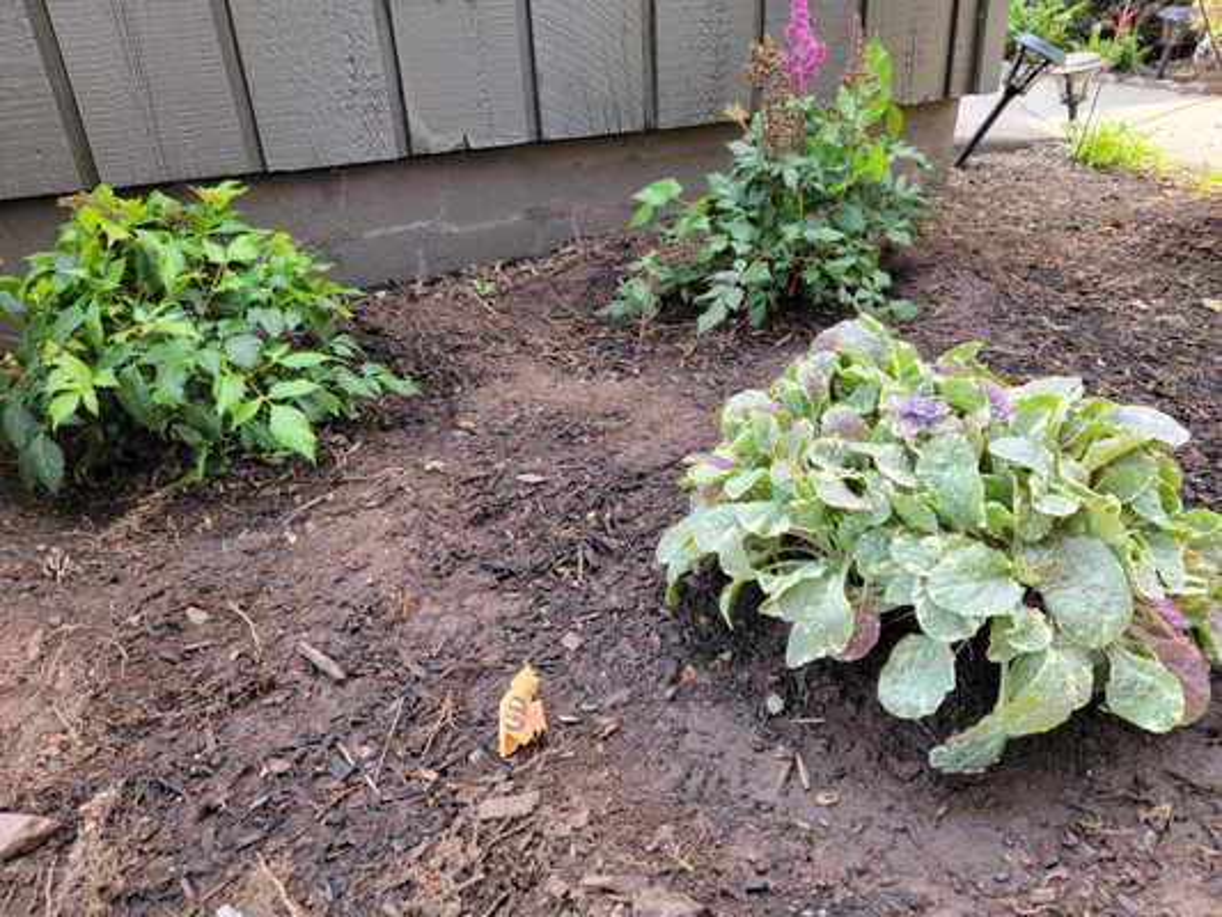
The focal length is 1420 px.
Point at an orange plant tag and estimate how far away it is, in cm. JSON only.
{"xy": [521, 714], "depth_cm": 106.0}
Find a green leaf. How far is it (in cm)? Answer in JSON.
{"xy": [1087, 592], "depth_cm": 98.7}
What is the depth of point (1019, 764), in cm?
101.2
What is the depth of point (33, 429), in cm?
126.2
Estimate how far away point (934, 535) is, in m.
1.023
